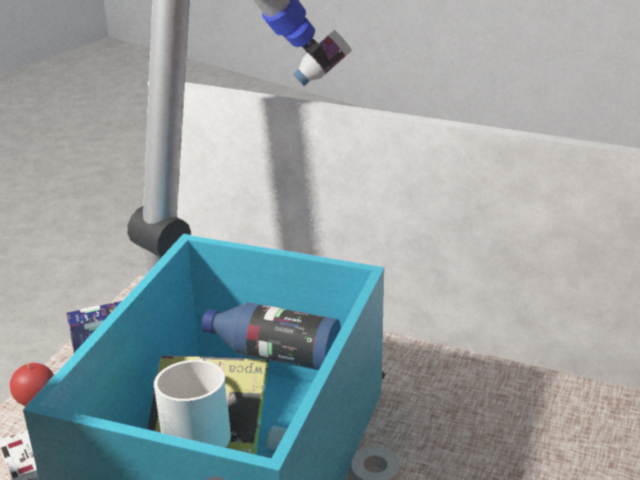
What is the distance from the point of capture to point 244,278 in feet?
4.362

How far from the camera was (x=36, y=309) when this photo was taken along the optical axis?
306.8cm

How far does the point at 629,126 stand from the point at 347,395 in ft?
9.404

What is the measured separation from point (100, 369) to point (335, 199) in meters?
0.554

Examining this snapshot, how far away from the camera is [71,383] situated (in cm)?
108.3

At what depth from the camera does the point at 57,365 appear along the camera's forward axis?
1440 mm

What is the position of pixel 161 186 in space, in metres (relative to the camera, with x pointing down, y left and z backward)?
(-0.082, 0.243, -1.429)

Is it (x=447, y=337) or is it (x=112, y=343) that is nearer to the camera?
(x=112, y=343)

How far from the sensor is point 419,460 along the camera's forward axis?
125.1cm

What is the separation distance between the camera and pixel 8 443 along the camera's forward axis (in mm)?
1249

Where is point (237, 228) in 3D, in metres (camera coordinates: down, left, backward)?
(-0.021, 0.148, -1.667)

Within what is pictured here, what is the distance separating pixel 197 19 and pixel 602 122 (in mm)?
2279

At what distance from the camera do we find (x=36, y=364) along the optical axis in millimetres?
1349

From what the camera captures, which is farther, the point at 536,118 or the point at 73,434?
the point at 536,118

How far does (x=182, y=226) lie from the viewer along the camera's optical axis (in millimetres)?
1466

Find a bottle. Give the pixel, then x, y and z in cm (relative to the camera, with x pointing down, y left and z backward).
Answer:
[333, 54], at (-32.2, -2.3, -161.4)

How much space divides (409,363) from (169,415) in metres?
0.467

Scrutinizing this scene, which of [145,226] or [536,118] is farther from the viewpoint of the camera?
[536,118]
